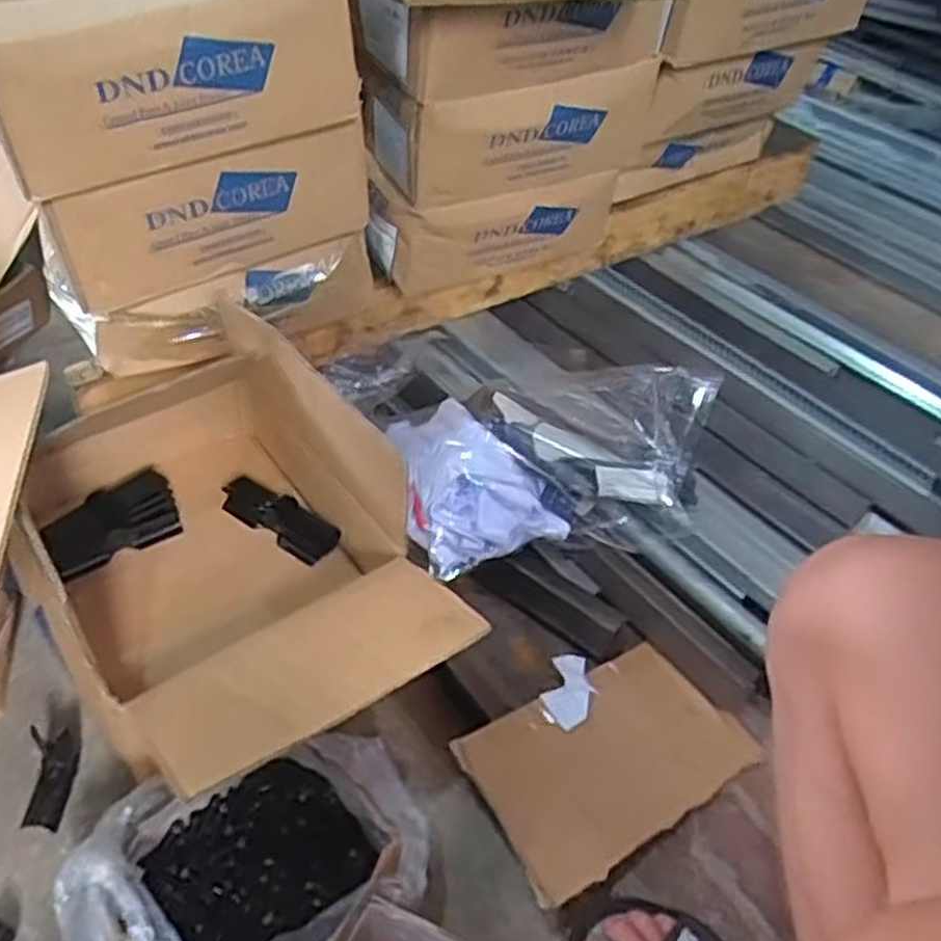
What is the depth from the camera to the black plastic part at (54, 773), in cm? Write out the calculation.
Opposite edges: (64, 726), (53, 833)
True size parallel to the image plane ≈ 9.3 cm
Size in the image = √((64 − 53)² + (833 − 726)²) = 108 px
Focal length ≈ 830 px
Distance = focal length × true size ÷ size in the image = 830 × 9.3 ÷ 108 = 71.5 cm
